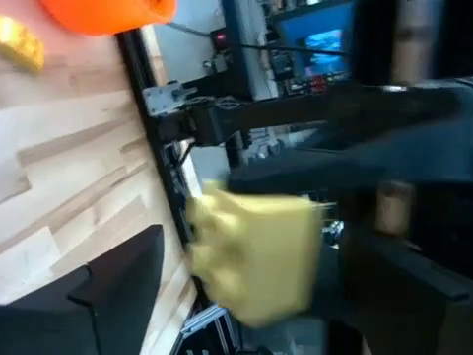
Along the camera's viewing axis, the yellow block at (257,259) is 3.2 in out.
